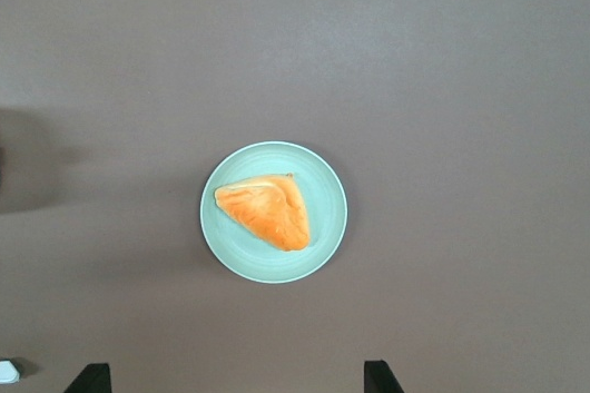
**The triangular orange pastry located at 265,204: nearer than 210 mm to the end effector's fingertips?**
Nope

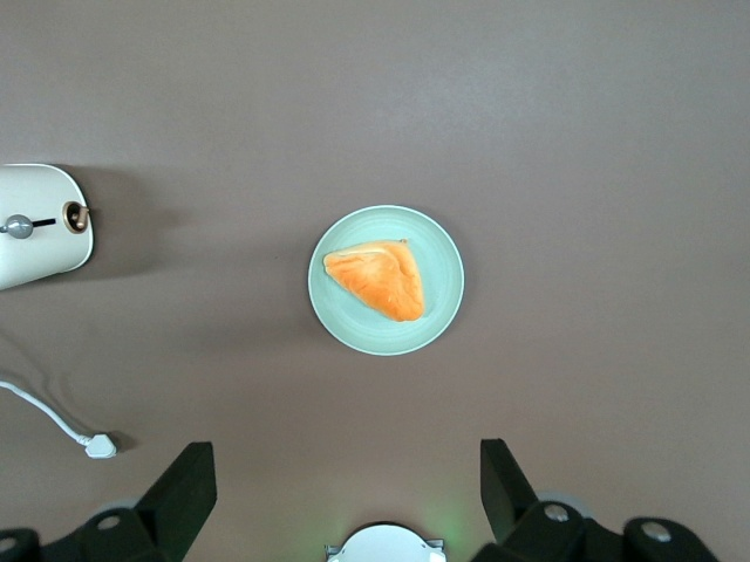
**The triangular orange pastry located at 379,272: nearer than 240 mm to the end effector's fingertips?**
Nope

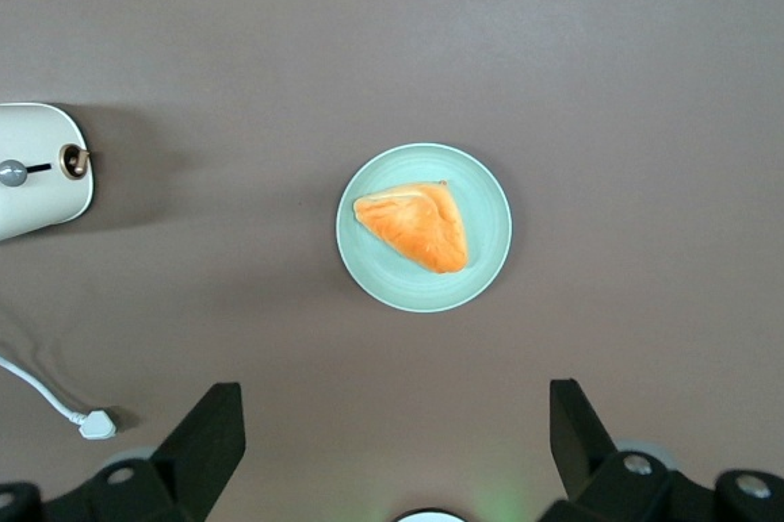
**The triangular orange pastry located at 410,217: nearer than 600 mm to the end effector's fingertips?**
Yep

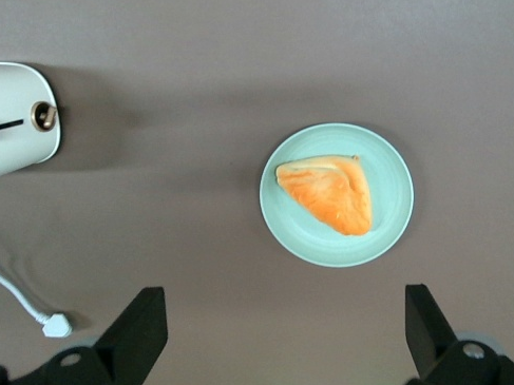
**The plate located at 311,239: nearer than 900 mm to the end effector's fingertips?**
Yep

